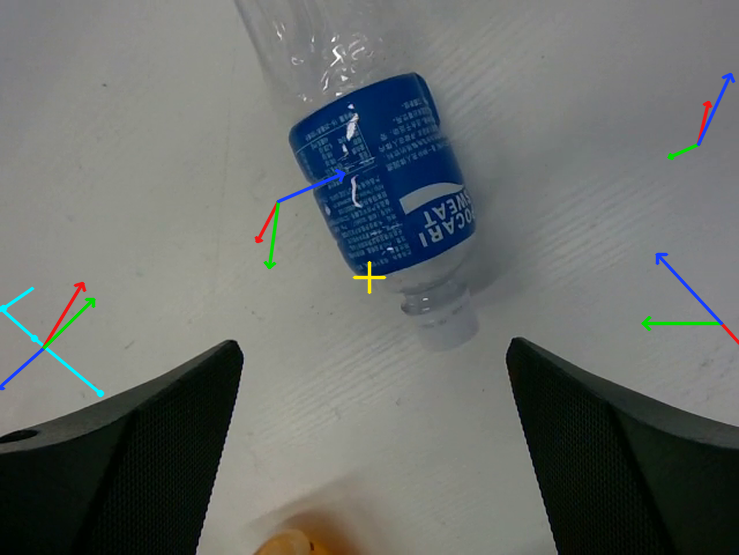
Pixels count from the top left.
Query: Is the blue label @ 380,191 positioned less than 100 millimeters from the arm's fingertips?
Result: Yep.
